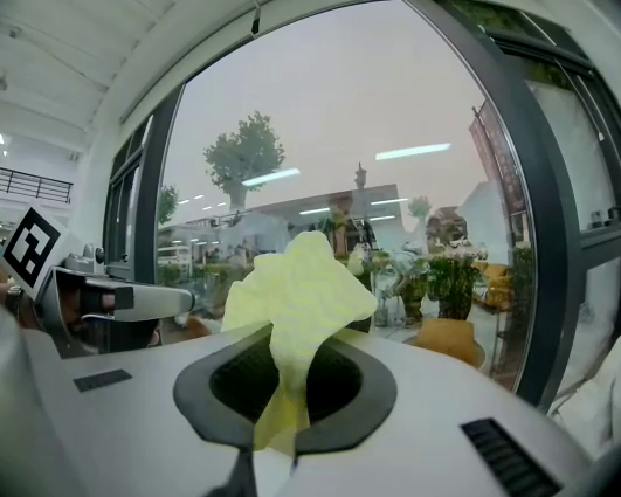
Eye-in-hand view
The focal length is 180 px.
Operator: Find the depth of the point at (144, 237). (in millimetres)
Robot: 741 mm.
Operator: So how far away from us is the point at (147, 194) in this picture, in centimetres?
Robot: 74 cm.
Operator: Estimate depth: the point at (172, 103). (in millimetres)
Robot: 768 mm.
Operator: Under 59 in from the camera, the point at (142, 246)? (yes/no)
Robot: Yes.
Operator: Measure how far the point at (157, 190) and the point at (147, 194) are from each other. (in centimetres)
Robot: 7 cm.
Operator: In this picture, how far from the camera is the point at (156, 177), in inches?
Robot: 30 in.
